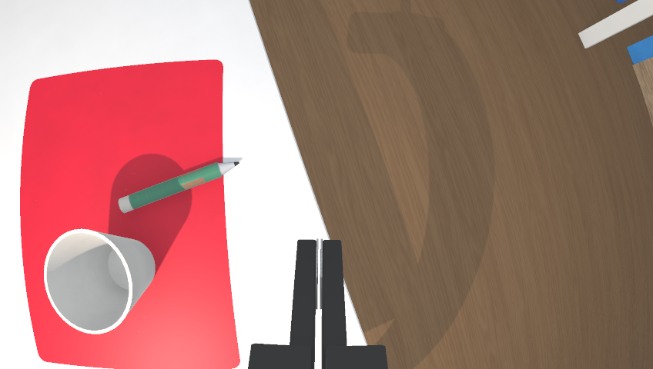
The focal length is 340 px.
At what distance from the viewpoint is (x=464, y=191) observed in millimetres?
1169

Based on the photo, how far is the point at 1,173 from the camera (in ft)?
0.920

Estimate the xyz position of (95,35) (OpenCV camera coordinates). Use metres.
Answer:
(-0.289, -0.187, 0.326)

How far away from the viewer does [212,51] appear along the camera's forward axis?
35.9 centimetres

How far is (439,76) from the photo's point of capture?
1200 millimetres

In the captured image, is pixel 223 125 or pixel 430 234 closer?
pixel 223 125

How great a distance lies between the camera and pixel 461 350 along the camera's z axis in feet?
3.621

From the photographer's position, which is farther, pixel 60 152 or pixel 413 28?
pixel 413 28

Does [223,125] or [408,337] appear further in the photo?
[408,337]

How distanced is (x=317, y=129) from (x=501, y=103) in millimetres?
808

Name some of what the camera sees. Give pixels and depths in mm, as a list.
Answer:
- marker [174,185]: 320 mm
- cup [96,278]: 274 mm

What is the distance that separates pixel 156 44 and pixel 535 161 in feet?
4.776

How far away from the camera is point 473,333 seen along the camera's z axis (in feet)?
3.682

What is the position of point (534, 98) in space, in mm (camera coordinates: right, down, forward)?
(963, -397, 1323)

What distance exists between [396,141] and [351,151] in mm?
166

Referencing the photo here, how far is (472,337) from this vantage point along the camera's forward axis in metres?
1.119

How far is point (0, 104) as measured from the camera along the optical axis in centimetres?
28.5

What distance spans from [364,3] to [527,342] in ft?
5.153
